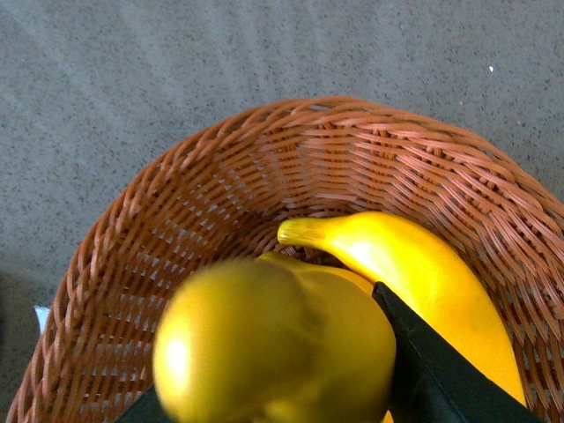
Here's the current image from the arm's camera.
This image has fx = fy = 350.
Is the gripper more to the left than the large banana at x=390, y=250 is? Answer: yes
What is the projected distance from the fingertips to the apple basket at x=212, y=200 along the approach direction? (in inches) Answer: 3.8 inches
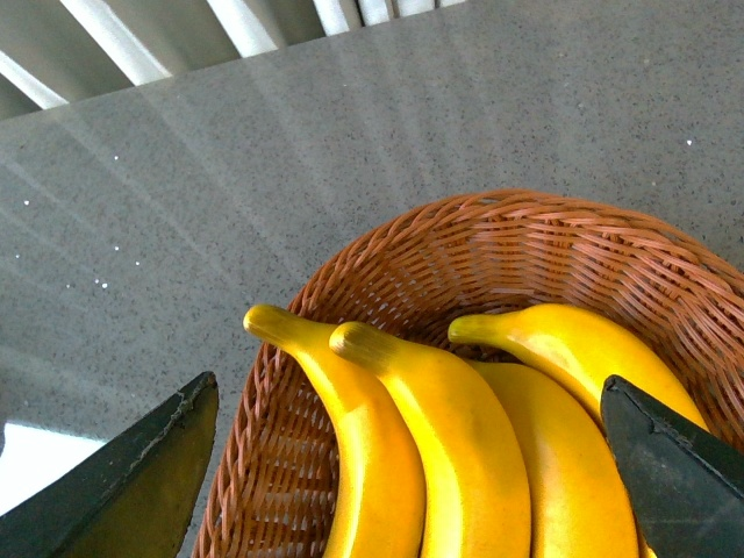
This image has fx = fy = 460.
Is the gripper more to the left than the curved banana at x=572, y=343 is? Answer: yes
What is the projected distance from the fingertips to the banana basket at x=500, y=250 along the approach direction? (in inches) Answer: 5.5 inches
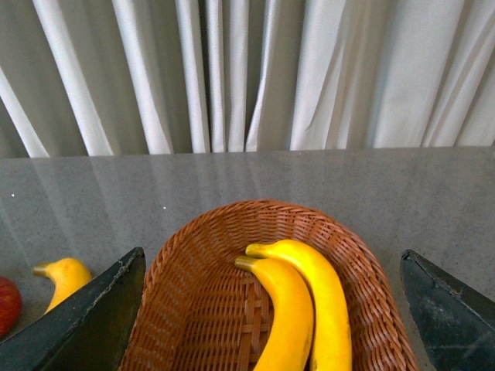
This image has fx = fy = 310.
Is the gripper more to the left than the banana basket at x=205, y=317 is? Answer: no
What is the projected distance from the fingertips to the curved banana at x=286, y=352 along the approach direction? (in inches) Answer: 2.9 inches
